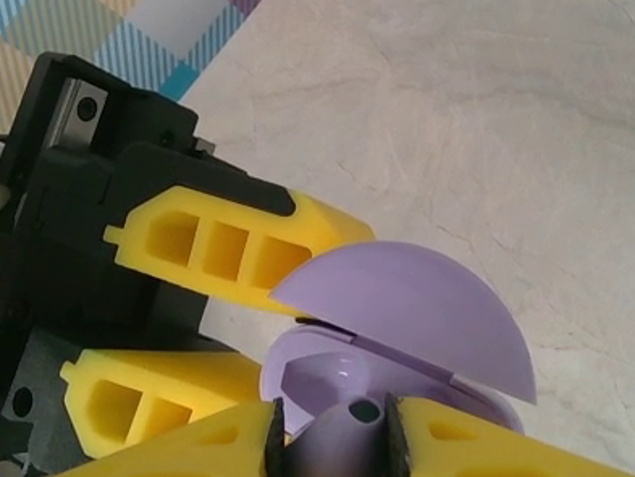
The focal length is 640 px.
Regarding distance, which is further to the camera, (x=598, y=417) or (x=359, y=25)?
(x=359, y=25)

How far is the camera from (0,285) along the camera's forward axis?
139 mm

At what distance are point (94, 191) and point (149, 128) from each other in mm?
34

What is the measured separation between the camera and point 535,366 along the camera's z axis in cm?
39.2

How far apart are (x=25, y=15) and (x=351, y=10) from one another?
312 mm

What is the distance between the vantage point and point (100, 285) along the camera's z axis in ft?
0.507

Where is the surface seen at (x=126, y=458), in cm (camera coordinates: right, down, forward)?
(-2.1, 2.5, 7.3)

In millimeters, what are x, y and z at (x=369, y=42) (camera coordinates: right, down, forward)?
(46, -173, 550)

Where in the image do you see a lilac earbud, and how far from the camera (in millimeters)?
[340,464], 84 millimeters

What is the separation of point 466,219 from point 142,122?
12.69 inches

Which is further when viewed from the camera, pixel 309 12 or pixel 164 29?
pixel 164 29

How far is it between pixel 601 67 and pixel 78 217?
1.303ft

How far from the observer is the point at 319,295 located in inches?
4.14

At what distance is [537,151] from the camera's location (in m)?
0.433

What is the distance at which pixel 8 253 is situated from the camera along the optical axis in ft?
0.459

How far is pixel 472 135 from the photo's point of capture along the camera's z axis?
1.525ft

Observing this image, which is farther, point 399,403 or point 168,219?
point 168,219

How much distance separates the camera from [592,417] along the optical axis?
0.366 m
